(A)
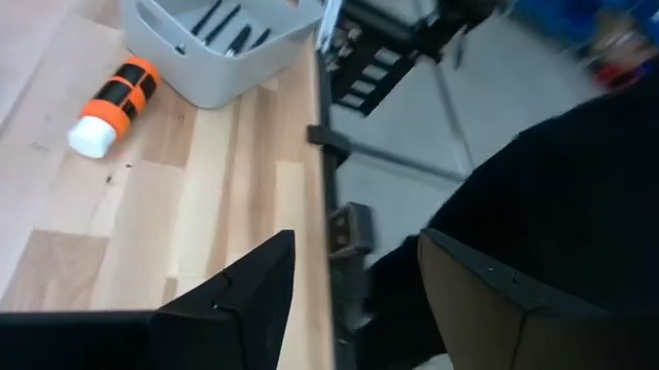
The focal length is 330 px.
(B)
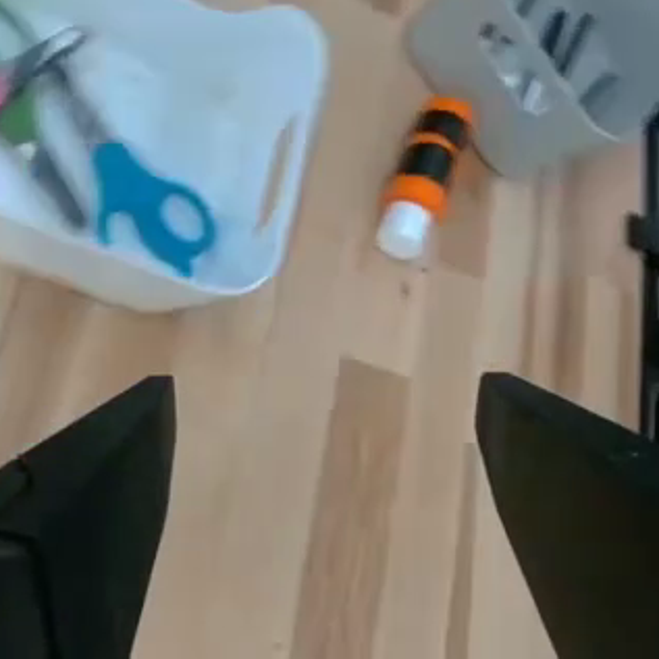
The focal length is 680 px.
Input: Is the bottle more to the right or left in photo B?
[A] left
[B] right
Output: B
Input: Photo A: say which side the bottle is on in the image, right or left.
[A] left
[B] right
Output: A
